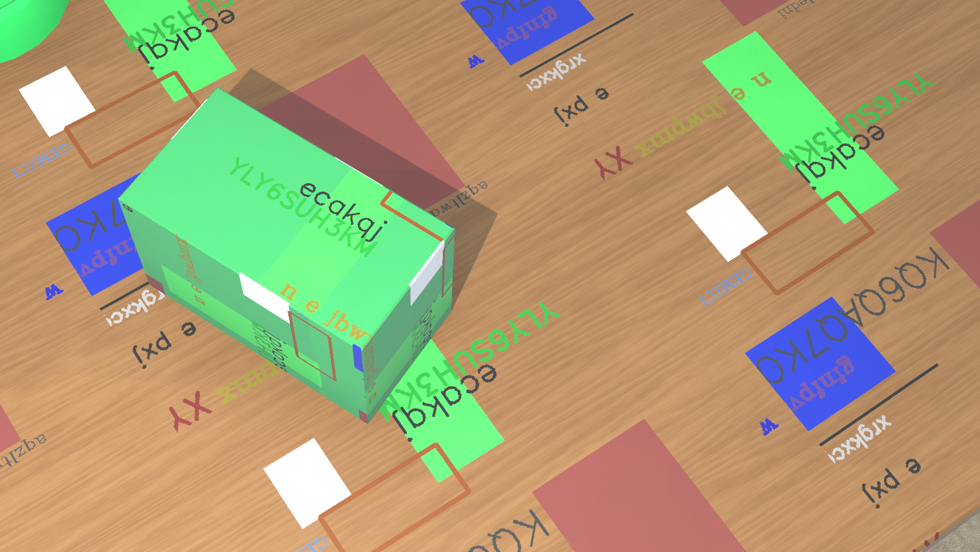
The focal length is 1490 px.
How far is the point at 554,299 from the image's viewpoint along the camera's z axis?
67.2 cm

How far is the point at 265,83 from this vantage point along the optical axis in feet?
2.352

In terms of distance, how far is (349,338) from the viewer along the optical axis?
0.572 metres

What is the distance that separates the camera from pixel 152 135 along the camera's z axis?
70.1cm

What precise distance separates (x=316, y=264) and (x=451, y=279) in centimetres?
7.2

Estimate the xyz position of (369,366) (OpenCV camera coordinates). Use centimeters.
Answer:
(-4.8, 3.6, 59.4)

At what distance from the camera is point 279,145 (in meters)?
0.609

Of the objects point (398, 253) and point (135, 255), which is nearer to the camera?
point (398, 253)

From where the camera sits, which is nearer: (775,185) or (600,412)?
(600,412)

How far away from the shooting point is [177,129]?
2.307 ft

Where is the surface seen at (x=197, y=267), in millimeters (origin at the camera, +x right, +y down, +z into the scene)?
(-119, -4, 606)

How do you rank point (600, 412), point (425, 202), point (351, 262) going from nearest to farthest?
point (351, 262) → point (600, 412) → point (425, 202)

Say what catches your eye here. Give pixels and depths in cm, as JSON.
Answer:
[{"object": "box", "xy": [292, 252], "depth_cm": 58.8}]

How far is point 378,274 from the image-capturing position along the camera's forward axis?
1.920 ft

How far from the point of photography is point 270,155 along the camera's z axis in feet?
1.992

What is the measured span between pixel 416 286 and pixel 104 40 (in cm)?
23.7

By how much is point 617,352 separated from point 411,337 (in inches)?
3.75

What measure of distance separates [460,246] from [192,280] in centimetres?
12.6
